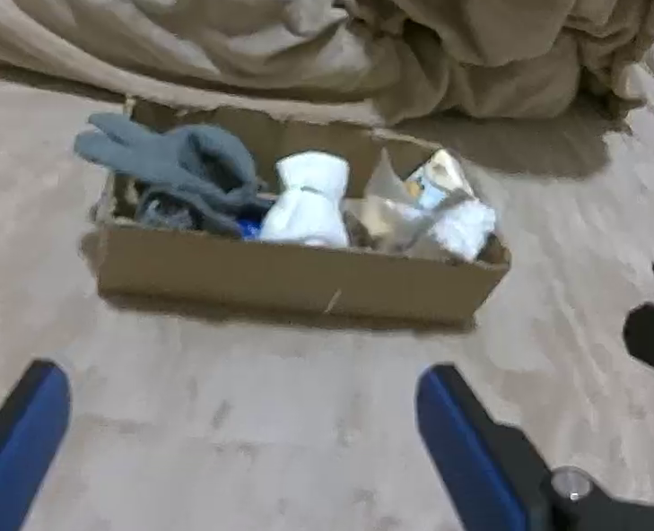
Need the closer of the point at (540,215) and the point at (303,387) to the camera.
point at (303,387)
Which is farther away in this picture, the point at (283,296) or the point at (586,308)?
point at (586,308)
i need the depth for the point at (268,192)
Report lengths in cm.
41.0
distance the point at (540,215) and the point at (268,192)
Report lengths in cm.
28.2
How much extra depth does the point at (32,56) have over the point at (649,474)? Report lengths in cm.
7.4
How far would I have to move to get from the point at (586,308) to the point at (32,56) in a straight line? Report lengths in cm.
53.9
